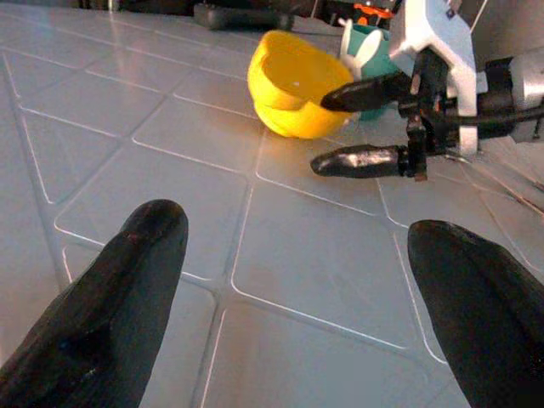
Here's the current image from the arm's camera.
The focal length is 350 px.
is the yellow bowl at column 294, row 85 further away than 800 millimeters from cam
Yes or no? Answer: no
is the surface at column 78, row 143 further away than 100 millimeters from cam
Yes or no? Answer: yes
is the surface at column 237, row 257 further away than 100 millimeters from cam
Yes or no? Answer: yes
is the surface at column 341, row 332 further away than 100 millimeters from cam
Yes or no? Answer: yes
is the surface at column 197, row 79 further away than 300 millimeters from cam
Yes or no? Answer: yes
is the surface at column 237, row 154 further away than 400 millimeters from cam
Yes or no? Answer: no
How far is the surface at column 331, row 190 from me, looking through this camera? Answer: 270 millimeters
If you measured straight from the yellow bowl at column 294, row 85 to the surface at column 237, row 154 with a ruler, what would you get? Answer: 92 millimeters
